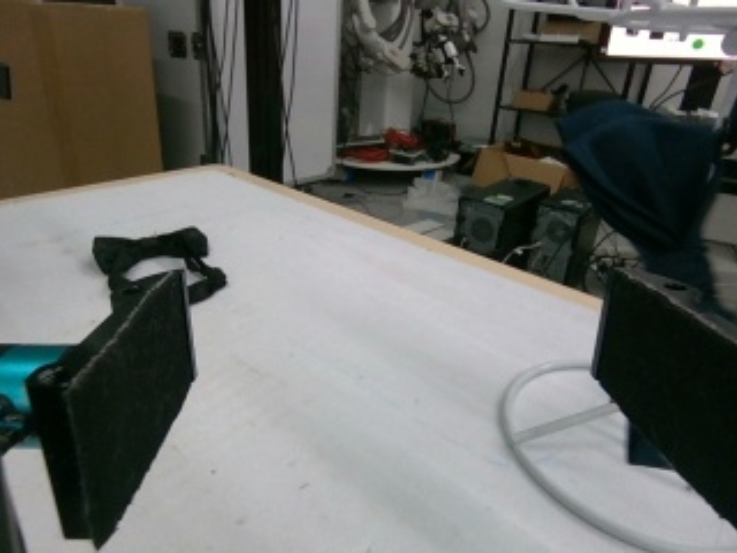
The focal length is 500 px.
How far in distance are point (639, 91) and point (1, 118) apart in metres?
2.92

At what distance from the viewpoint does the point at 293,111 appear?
243.6cm

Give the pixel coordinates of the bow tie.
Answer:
(150,245)

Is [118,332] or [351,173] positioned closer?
[118,332]

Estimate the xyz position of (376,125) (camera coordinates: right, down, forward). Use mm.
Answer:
(46, -970, 3224)

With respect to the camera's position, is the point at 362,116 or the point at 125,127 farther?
the point at 362,116

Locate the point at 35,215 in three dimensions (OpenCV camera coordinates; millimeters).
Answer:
(-364, -67, 524)

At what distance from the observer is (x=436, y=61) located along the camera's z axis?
2.98 metres

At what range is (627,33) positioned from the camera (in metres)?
1.44

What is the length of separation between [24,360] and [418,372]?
10.55 inches

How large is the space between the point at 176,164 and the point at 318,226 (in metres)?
2.17

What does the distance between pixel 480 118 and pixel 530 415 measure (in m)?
3.41

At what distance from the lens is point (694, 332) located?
3.02 inches

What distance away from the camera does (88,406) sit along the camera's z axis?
2.44 inches

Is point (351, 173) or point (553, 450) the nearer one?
point (553, 450)

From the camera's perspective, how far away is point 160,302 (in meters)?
0.08

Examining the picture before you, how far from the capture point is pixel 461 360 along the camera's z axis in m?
0.34

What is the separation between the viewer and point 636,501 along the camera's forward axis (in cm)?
24.3
